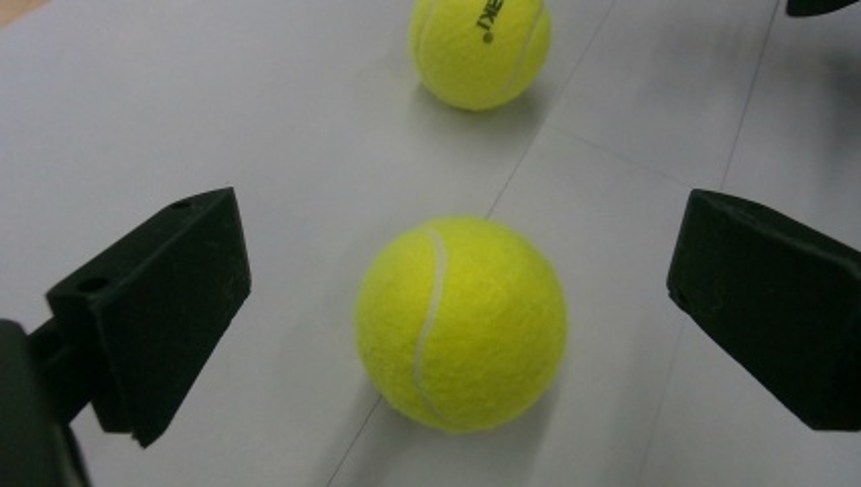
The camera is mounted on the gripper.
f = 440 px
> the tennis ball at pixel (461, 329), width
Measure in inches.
Best guess: 2.4 in.
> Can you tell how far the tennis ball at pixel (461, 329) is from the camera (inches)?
Around 4.4 in.
